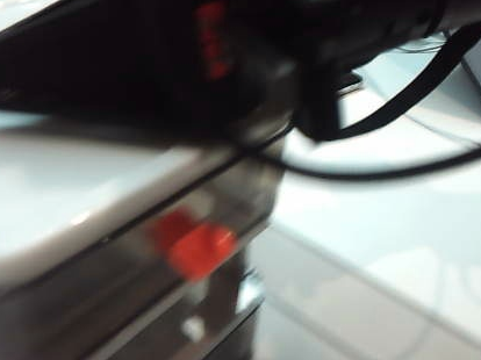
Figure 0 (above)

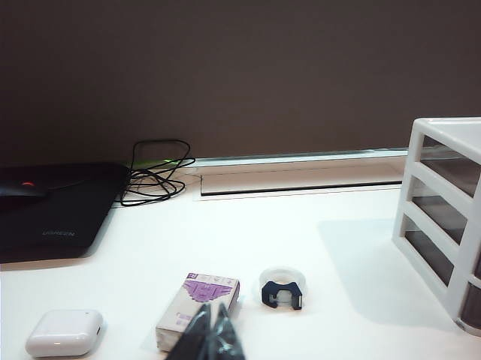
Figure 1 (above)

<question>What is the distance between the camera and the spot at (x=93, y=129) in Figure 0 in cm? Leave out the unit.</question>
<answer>16.8</answer>
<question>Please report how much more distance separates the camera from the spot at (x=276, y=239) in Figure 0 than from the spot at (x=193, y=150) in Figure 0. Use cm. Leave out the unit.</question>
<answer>18.9</answer>
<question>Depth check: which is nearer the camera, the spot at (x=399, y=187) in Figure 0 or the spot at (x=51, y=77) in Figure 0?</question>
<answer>spot at (x=51, y=77) in Figure 0</answer>
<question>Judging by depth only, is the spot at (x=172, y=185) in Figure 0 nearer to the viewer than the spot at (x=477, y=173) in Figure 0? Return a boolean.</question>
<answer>True</answer>
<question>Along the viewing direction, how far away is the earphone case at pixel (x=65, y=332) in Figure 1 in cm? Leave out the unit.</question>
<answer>28.1</answer>
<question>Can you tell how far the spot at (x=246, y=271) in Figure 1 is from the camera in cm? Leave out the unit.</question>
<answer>38.4</answer>
